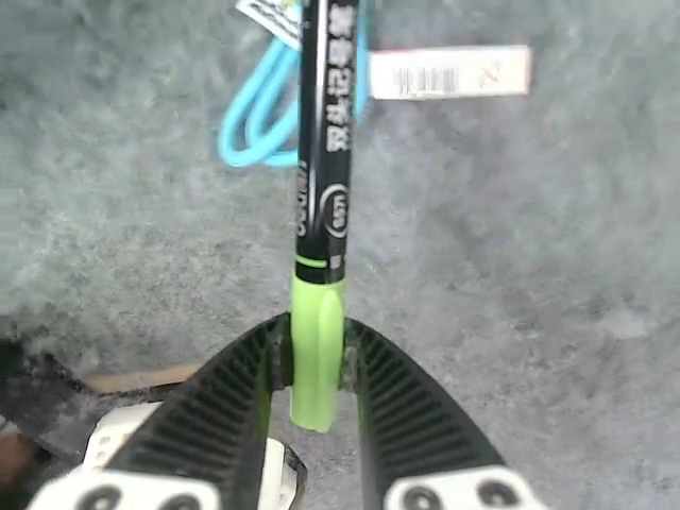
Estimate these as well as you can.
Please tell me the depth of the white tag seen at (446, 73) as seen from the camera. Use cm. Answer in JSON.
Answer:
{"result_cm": 18.0}
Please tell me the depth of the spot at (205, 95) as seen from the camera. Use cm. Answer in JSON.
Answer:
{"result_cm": 19.0}
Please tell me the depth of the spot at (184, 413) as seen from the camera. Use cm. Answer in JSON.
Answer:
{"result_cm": 9.2}
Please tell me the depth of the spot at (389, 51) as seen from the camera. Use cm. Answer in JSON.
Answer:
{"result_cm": 18.7}
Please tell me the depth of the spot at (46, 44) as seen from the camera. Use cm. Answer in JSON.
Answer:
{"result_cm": 18.1}
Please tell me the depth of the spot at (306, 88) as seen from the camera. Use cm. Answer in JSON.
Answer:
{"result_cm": 10.2}
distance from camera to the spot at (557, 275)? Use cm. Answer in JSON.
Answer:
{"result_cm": 22.1}
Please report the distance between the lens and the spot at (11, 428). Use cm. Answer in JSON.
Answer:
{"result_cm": 22.6}
